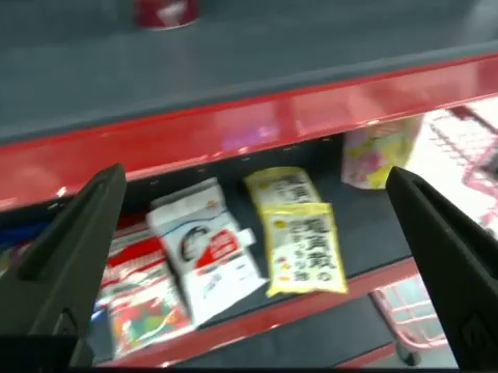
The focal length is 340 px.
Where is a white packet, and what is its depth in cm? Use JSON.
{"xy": [193, 223], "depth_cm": 61.4}
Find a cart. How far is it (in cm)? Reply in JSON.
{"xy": [467, 141], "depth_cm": 64.7}
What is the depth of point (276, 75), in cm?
26.1
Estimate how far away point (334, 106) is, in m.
0.270
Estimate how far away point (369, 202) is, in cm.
71.2
